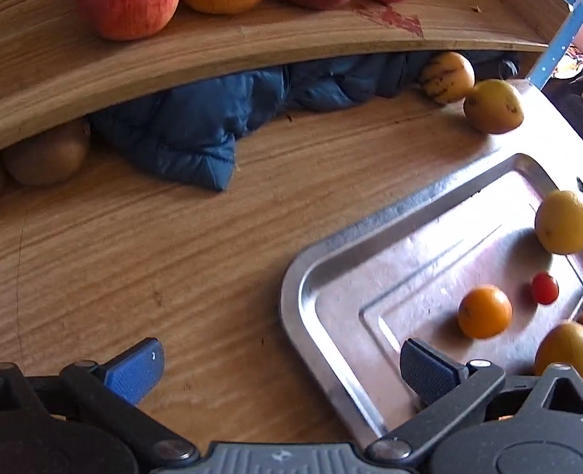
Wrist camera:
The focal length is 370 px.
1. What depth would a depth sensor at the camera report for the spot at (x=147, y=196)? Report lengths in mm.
~211 mm
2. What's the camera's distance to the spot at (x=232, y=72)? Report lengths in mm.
~200 mm
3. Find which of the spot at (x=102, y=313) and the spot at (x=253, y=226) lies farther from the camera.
The spot at (x=253, y=226)
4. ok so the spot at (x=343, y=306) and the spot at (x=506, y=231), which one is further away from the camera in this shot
The spot at (x=506, y=231)
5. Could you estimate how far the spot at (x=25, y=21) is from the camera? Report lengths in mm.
~168 mm
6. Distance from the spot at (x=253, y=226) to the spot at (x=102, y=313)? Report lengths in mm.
~99 mm
